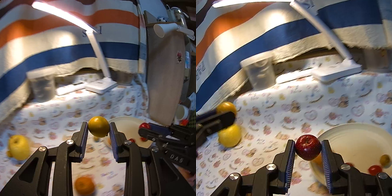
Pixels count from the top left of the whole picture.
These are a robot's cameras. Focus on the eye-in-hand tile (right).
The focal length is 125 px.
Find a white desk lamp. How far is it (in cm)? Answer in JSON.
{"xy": [338, 72], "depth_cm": 28.5}
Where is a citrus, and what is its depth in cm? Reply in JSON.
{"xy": [225, 107], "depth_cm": 13.0}
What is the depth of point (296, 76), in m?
0.36
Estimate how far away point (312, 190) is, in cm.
19.8
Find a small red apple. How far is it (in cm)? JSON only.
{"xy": [308, 150], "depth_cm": 11.0}
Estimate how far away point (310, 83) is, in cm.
31.4
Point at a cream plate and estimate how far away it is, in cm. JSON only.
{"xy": [361, 136], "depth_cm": 28.6}
